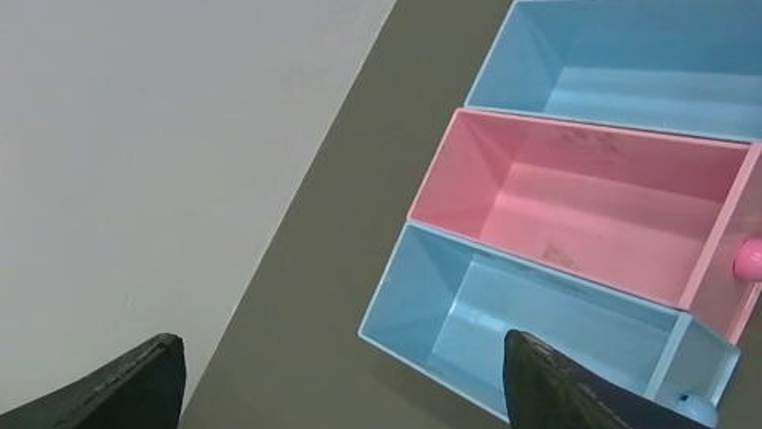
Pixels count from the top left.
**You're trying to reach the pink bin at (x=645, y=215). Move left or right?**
right

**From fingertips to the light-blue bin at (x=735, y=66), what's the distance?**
306 millimeters

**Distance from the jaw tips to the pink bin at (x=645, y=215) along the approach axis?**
165 millimeters

